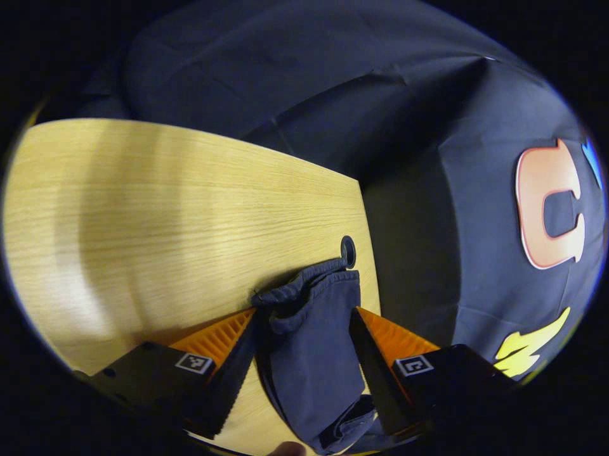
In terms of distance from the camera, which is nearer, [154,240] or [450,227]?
[154,240]

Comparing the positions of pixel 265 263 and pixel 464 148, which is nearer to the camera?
pixel 265 263

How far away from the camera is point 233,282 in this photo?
0.13 meters

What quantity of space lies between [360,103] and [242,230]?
40.5 centimetres

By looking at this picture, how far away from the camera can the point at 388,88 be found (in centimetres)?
30.9

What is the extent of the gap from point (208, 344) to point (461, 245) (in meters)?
0.40

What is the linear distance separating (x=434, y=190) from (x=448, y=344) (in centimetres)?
38.3

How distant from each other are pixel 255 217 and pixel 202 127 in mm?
438

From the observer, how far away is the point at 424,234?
0.34 meters

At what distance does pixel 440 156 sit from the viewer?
11.43 inches

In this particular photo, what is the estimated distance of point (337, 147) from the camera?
1.375 ft

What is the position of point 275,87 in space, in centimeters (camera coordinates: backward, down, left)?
(-33.7, -34.6, 6.8)

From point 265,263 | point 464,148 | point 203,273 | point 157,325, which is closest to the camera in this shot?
point 157,325

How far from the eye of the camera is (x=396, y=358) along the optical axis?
2.62 inches

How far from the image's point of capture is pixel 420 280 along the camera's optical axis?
346 mm

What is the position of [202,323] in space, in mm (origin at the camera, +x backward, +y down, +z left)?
(-105, 69, 66)

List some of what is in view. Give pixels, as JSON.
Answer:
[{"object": "cuffs", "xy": [314, 297]}]

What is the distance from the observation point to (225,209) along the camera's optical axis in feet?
0.46
